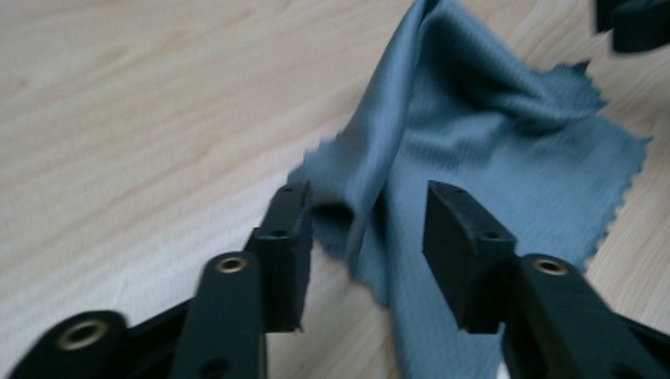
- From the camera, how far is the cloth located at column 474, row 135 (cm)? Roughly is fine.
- The cloth located at column 474, row 135 sits about 17 cm away.
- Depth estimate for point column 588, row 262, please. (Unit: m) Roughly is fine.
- I'd say 0.15 m.
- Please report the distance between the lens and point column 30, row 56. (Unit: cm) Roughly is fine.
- I'd say 18 cm.
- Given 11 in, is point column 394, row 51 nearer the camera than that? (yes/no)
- yes
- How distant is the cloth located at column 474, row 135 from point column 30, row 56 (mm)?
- Roughly 239 mm in a straight line.
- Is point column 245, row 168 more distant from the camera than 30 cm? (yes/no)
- no
